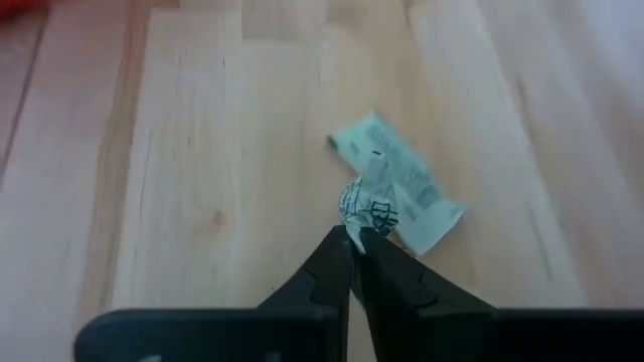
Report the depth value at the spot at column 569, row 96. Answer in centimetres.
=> Around 16.8 cm.
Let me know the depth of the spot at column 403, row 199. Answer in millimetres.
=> Looks like 131 mm.
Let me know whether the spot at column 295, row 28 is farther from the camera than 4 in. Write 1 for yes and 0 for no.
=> 1
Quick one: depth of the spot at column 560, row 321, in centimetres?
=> 3.5 cm or so.
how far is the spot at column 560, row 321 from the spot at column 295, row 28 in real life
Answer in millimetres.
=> 164 mm
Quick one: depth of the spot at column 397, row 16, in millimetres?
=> That's 175 mm.
